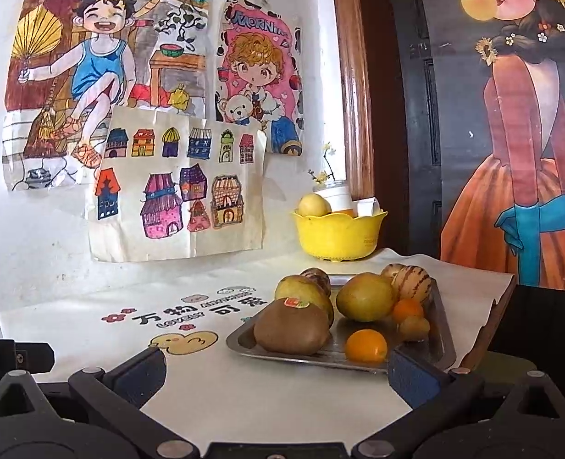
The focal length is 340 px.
How far is the yellow bowl at column 337, row 236 beyond the yellow-green pear at column 365, row 297 as seen from the camera? Reply in plain English.
Answer:
The camera's distance to the yellow bowl at column 337, row 236 is greater than its distance to the yellow-green pear at column 365, row 297 by 319mm.
what depth is the painted poster at column 534, row 145 at
Reply in plain English.
Answer:
The photo places the painted poster at column 534, row 145 at a depth of 706mm.
What's the range from the camera to the brown kiwi at column 291, row 328? Reply in plain English.
Answer:
In camera coordinates, the brown kiwi at column 291, row 328 has a depth of 275mm.
In this image, which is closer: the metal tray at column 243, row 342 or the yellow fruit at column 312, row 205? Reply in plain English.
Answer:
When the metal tray at column 243, row 342 and the yellow fruit at column 312, row 205 are compared by distance to the camera, the closer is the metal tray.
Camera distance of the spot at column 445, row 401? Reply in plain English.
Answer:
The distance from the camera to the spot at column 445, row 401 is 63mm.
What's the depth of the spot at column 255, row 285 in this frame? Reply in plain English.
Answer:
Measured from the camera, the spot at column 255, row 285 is 541mm away.
